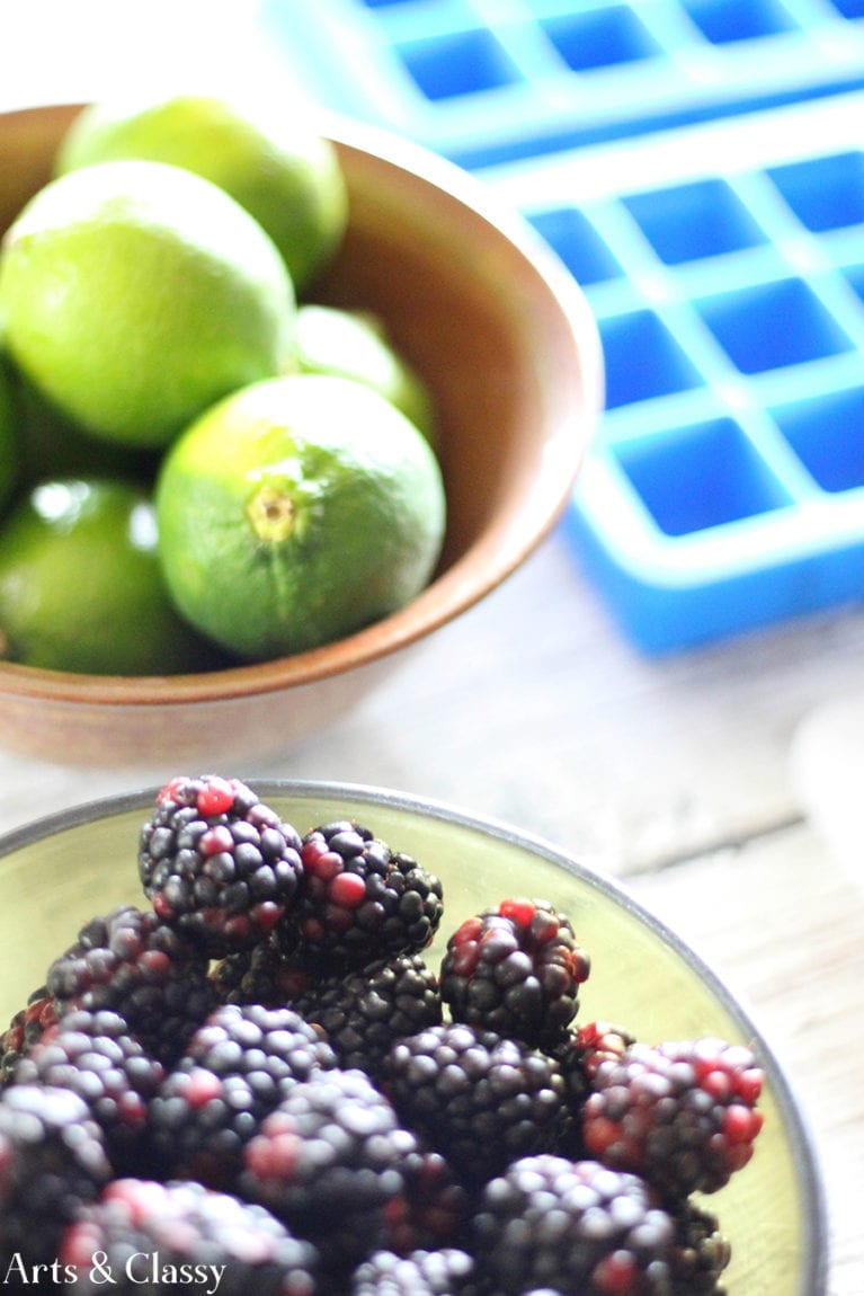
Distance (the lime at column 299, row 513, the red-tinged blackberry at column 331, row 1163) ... 12.7 cm
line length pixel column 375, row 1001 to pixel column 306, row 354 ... 15.4 cm
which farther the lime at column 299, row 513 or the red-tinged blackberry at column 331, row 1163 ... the lime
